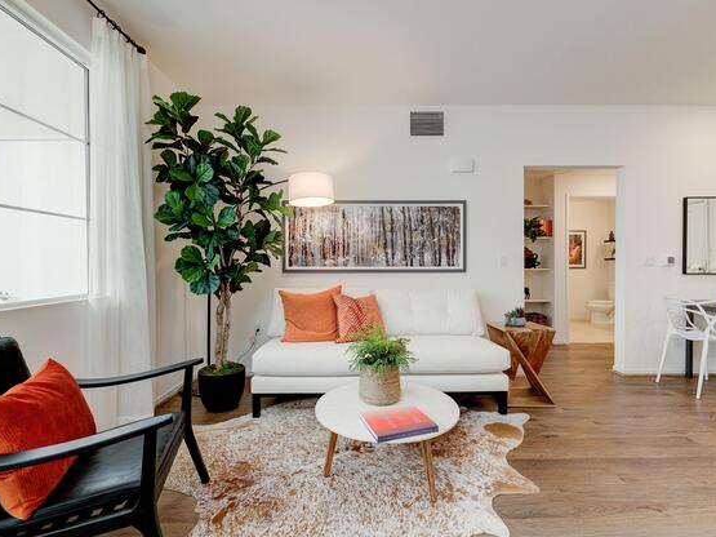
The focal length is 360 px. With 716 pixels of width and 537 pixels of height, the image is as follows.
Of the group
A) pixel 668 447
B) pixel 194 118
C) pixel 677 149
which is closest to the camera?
pixel 668 447

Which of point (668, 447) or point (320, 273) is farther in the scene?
point (320, 273)

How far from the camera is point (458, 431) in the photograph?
2.43 meters

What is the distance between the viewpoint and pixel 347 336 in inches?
114

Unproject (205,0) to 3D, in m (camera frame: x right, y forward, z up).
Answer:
(-0.90, 2.19, 1.60)

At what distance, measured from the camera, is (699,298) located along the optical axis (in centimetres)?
362

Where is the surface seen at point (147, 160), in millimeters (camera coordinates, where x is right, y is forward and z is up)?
(-1556, 2739, 801)

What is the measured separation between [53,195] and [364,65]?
90.6 inches

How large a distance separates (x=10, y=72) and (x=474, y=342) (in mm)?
3292

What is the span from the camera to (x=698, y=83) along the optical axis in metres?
3.13

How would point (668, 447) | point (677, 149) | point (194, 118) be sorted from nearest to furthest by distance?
point (668, 447) → point (194, 118) → point (677, 149)

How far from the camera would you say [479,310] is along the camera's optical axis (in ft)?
11.0

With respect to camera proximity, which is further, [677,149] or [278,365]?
[677,149]

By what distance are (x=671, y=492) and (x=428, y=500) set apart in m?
1.23

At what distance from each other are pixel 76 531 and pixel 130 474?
18cm

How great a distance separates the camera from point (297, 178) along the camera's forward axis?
129 inches

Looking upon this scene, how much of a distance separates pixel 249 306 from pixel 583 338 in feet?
15.2

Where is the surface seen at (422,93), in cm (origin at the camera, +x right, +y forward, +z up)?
(60, 335, 162)

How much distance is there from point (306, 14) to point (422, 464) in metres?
2.80

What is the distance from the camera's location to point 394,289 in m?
3.44

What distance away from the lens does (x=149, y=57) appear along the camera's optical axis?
2.88 metres

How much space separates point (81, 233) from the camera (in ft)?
7.82

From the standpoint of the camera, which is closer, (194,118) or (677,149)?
(194,118)
